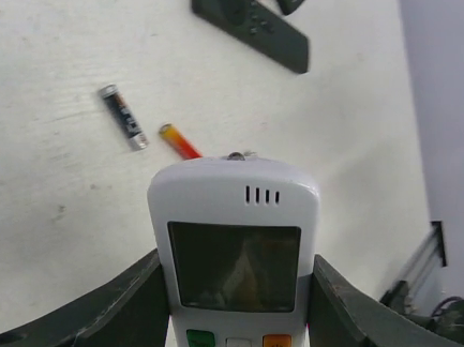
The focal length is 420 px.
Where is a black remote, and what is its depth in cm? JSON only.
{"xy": [219, 1], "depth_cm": 32.1}
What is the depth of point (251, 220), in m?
0.114
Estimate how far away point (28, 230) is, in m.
0.221
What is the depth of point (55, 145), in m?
0.233
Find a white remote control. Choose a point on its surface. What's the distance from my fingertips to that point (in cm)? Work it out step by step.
Where the fingertips would meet: at (237, 261), depth ≈ 14.9 cm
White remote control: at (236, 217), depth ≈ 11.4 cm
Forward = object depth − fingertip depth = 11.4 − 14.9 = -3.5 cm
Right of the fingertips ≈ 0.1 cm
Down from the fingertips ≈ -1.6 cm
Straight-line distance = √(forward² + right² + down²) = √((-3.5)² + 0.1² + (-1.6)²) = 3.8 cm
